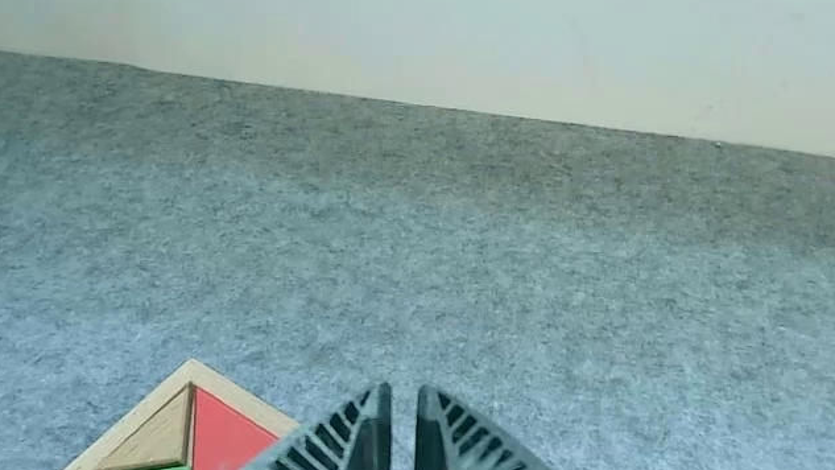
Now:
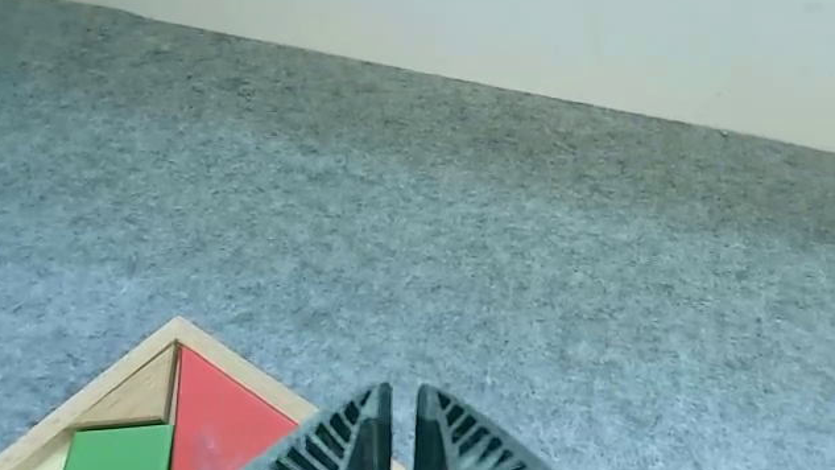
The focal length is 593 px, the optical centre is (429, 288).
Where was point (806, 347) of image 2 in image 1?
[811, 354]
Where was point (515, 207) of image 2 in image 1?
[514, 231]
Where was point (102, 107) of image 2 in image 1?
[111, 159]
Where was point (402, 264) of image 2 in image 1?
[406, 295]
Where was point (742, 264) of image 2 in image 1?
[742, 274]
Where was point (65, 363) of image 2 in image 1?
[85, 411]
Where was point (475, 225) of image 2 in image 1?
[476, 251]
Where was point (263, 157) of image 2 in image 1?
[266, 198]
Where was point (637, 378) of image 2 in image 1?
[644, 394]
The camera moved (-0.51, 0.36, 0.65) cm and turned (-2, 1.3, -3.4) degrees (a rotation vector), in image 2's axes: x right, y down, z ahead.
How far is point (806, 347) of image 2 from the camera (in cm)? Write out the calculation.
Match in image 1: (811, 354)
Lens distortion: small
Corrected for the turn = (811, 354) rotated by (2, -1.3, 3.4) degrees = (787, 354)
Parallax in x = 787 − 806 = -19 px
Pixels from centre = 787 − 429 = 358 px
Depth = (focal length × move right − pixels from centre × move ahead) ÷ parallax = (593 × (-0.51) − 358 × 0.65) ÷ (-19) = (-302.43 − 232.7) ÷ (-19) = -535.13 ÷ (-19) = 28.2 cm
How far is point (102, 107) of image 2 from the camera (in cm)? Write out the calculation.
Match in image 1: (111, 159)
Lens distortion: small
Corrected for the turn = (111, 159) rotated by (2, -1.3, 3.4) degrees = (100, 116)
Parallax in y = 116 − 107 = 9 px, too small to triangulate
Estimated depth ≈ 36.4 cm
